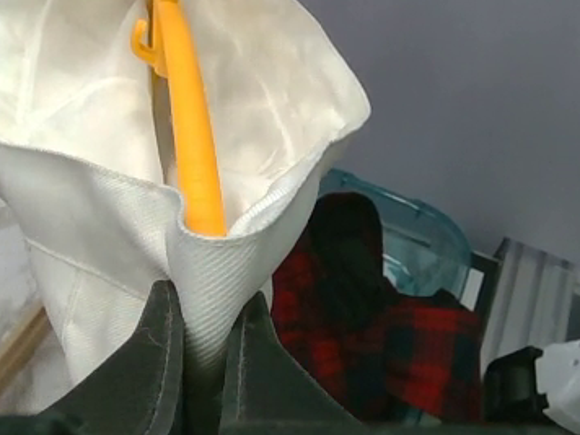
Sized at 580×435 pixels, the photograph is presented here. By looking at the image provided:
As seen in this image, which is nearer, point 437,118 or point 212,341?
point 212,341

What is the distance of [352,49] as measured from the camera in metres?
0.768

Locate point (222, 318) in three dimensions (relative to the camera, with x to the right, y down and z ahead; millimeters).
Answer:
(-12, 18, 116)

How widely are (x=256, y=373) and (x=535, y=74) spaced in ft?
2.256

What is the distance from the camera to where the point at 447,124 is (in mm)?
785

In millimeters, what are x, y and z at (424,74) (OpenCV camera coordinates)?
(155, -166, 752)

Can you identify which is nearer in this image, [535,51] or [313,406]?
[313,406]

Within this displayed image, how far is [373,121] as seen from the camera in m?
0.824

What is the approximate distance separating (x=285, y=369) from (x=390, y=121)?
74.5 cm

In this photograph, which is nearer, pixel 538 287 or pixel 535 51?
pixel 535 51

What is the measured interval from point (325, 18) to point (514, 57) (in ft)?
0.708

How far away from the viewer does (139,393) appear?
3.30 inches

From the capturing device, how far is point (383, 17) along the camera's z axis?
0.725 meters

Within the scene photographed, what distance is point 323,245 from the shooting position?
1.957 ft

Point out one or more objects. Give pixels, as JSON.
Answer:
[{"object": "white fabric", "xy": [88, 116]}, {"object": "hanger", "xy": [184, 101]}]

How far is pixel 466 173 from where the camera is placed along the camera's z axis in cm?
81.8

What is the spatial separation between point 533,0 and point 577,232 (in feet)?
1.003

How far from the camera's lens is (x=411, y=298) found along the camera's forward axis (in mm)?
672
